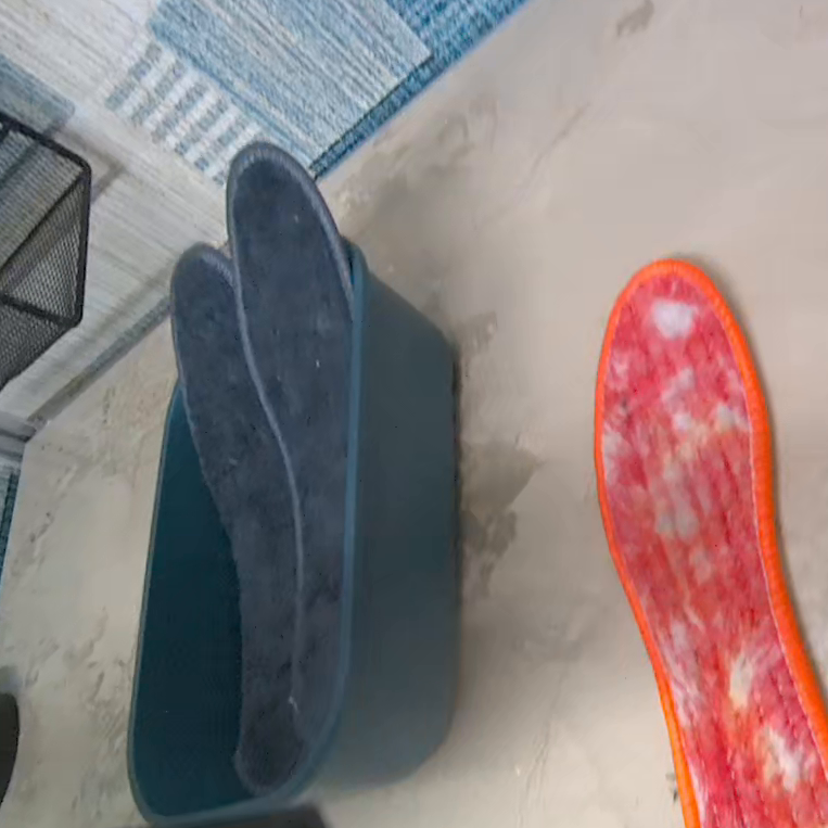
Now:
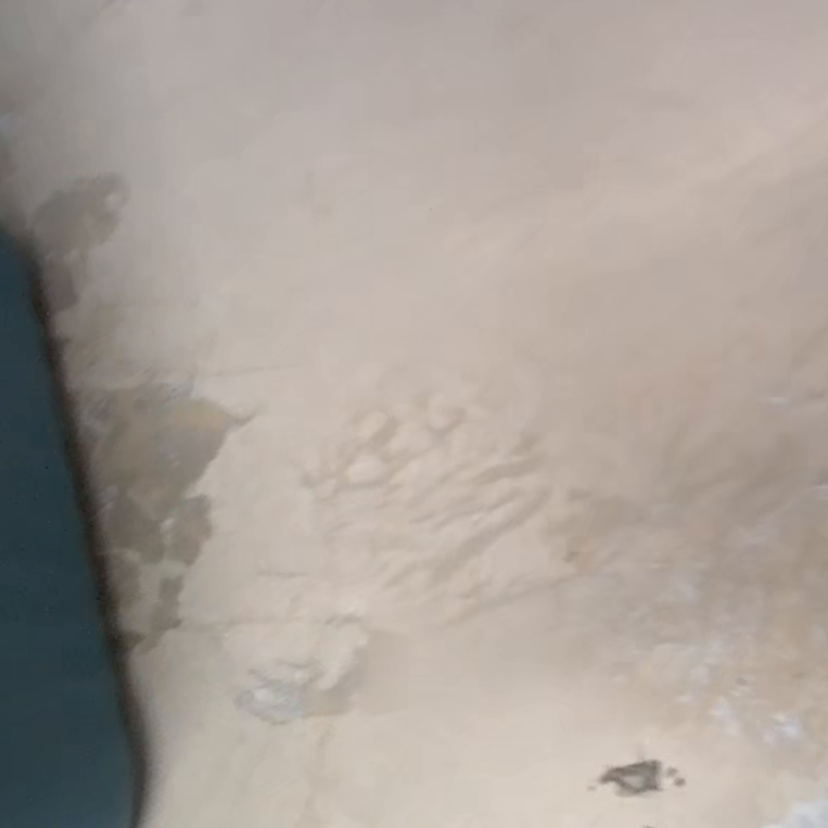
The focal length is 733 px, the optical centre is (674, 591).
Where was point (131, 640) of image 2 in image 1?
[463, 602]
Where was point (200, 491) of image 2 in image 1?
[512, 508]
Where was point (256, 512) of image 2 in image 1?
[543, 524]
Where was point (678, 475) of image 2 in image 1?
[818, 510]
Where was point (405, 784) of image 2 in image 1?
[609, 713]
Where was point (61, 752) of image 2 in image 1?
[415, 658]
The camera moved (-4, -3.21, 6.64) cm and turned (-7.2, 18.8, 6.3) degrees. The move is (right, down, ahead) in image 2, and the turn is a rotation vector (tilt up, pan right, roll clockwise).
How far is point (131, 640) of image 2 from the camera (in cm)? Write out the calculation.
Same point in image 1: (463, 602)
Lens distortion: small
With the camera's turn undone = (463, 602) rotated by (7.2, -18.8, -6.3) degrees = (160, 545)
Disparity in y = 545 - 640 = -95 px
Pixels from centre = 545 - 591 = -46 px
Depth = (focal length * move down - pixels from centre * move ahead) / disparity = (733 * (-3.21) - (-46) * 6.64) / (-95) = (-2352.93 - (-305.44)) / (-95) = -2047.49 / (-95) = 21.6 cm
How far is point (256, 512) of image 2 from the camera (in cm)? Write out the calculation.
Same point in image 1: (543, 524)
Lens distortion: small
With the camera's turn undone = (543, 524) rotated by (7.2, -18.8, -6.3) degrees = (250, 446)
Disparity in y = 446 - 512 = -66 px
Pixels from centre = 446 - 591 = -145 px
Depth = (focal length * move down - pixels from centre * move ahead) / disparity = (733 * (-3.21) - (-145) * 6.64) / (-66) = (-2352.93 - (-962.8)) / (-66) = -1390.13 / (-66) = 21.1 cm
